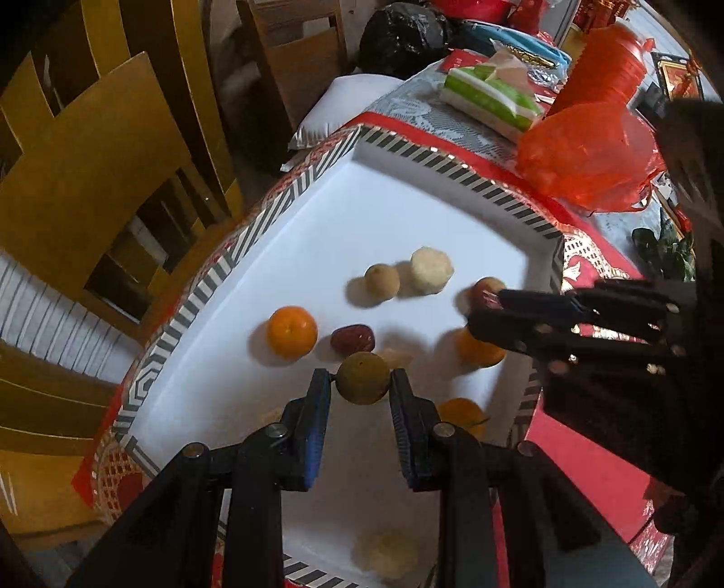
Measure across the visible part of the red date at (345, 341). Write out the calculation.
Physical size ≈ 2.8 cm
Opposite edges: (330, 345), (374, 335)
Size in the image = √((374 − 330)² + (345 − 335)²) = 45 px
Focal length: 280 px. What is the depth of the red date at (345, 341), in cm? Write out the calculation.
Distance from the camera = focal length × physical size / size in the image = 280 × 2.8 / 45 = 17.4 cm
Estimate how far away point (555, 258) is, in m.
0.204
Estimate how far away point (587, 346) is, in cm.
7.3
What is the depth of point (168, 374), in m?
0.152
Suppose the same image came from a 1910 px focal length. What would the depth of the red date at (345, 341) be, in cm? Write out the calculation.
Distance from the camera = focal length × physical size / size in the image = 1910 × 2.8 / 45 = 118.8 cm
